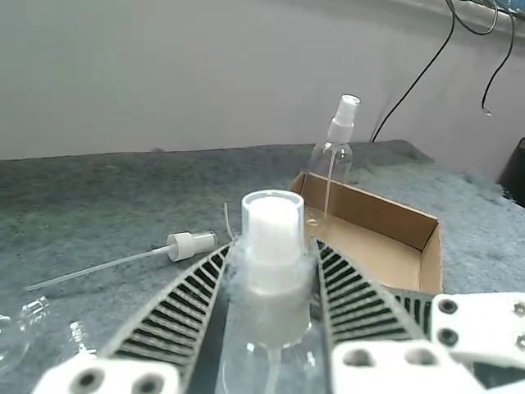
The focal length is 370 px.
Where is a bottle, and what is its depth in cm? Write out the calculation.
Pixel: (332, 155)
Edges: (311, 155), (351, 165)
Span in pixels = sqrt((351 - 311)^2 + (165 - 155)^2) = 41 px
True span ≈ 4.2 cm
Depth = focal length * true span / span in pixels = 370 * 4.2 / 41 = 37.9 cm
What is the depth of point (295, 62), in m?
0.533
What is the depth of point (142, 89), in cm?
44.4
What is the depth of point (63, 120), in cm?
41.8
